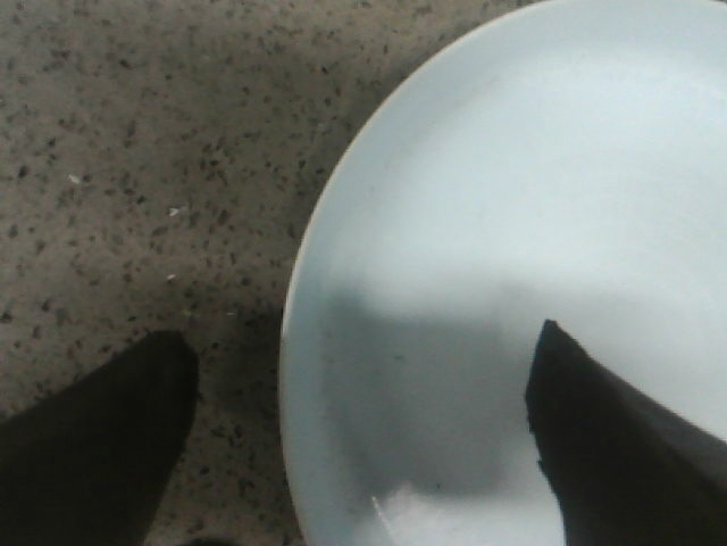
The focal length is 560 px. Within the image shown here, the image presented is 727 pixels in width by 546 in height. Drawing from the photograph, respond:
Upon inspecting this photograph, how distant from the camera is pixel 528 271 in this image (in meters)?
0.15

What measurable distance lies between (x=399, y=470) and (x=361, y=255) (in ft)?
0.18

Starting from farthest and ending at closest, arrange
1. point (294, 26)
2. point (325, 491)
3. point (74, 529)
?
point (294, 26) → point (325, 491) → point (74, 529)

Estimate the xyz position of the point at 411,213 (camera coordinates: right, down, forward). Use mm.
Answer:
(12, -9, 141)

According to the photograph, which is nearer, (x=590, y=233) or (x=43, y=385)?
(x=43, y=385)

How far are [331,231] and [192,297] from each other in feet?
0.13

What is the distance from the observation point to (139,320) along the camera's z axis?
0.14m

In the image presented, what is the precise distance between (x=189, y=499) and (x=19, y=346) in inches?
2.13

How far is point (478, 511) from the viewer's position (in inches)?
5.68

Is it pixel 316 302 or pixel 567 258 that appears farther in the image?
pixel 567 258

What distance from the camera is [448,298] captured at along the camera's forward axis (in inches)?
5.80

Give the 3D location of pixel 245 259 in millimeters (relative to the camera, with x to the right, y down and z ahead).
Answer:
(-30, 3, 142)

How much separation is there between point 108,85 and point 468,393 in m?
0.12

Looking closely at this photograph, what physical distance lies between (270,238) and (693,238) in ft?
0.39

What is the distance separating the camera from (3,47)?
0.14 m

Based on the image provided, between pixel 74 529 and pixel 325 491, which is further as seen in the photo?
pixel 325 491

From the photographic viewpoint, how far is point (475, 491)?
0.14m

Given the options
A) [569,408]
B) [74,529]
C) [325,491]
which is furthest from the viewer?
[325,491]

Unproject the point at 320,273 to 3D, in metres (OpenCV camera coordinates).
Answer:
(-0.010, 0.006, 0.130)

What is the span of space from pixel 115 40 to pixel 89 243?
2.06 inches

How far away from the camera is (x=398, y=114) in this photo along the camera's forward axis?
0.13 meters

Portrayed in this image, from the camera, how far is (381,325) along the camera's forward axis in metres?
0.14

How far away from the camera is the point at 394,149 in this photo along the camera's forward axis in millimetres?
133
